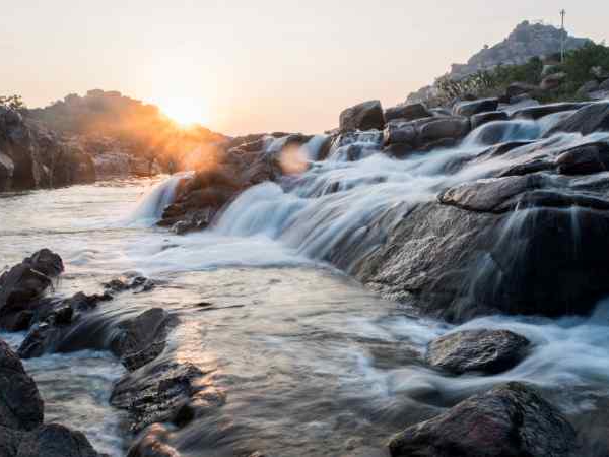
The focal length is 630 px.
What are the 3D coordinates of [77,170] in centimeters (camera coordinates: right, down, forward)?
(-2170, -558, 5958)

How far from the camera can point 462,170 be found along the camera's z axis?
46.7 feet

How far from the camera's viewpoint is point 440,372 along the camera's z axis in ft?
19.0

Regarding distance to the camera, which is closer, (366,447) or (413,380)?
(366,447)

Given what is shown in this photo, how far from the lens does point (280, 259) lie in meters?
12.3

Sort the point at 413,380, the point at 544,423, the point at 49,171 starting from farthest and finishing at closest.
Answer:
the point at 49,171
the point at 413,380
the point at 544,423

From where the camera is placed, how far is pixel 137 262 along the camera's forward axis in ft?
42.8

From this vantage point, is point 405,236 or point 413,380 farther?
point 405,236

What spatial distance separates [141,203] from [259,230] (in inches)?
366

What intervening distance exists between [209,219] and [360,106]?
1305cm

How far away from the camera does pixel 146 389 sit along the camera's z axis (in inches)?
221

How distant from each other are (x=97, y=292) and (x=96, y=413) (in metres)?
4.22

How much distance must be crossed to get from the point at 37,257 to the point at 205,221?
7874 mm

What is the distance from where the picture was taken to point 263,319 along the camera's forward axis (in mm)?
7907

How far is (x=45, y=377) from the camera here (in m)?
6.36

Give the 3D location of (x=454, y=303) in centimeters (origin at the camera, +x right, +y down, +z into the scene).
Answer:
(183, 91, 775)

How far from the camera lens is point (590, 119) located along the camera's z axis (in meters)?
16.4

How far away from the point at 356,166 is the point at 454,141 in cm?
309

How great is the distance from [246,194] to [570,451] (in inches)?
598

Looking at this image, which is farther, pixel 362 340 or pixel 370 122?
pixel 370 122

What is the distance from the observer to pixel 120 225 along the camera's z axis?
20.3 m

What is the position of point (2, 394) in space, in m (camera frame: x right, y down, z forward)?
(-2.11, 1.16, 4.35)

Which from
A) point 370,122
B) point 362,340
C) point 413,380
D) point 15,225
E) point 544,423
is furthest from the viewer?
point 370,122
